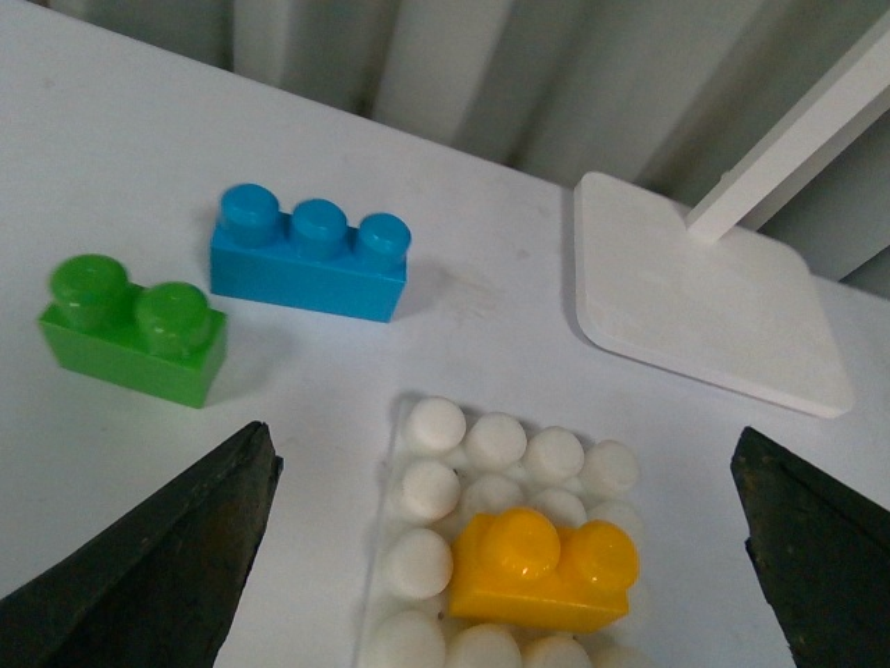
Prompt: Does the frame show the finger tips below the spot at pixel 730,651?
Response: no

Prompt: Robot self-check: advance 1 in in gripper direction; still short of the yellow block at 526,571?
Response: yes

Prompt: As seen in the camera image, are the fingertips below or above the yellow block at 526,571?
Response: above

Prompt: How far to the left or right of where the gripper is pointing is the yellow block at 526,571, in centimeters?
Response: 1.8 right

